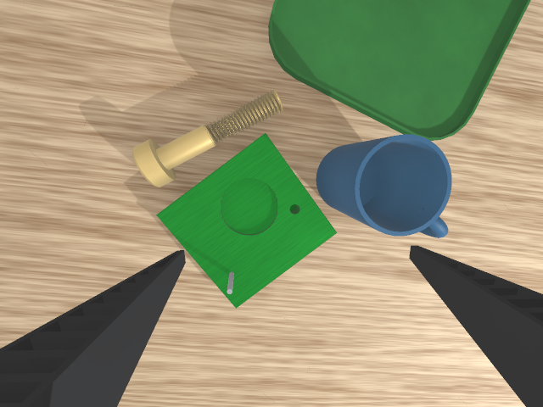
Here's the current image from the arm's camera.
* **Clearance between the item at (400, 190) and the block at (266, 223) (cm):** 1.0 centimeters
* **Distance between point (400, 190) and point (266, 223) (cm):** 11.8 centimeters
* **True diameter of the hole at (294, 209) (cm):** 0.9 centimeters
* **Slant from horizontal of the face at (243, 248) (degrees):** 0°
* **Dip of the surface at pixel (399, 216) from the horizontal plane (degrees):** 90°
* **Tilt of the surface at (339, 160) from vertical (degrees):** 0°
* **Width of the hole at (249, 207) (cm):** 5.1 centimeters
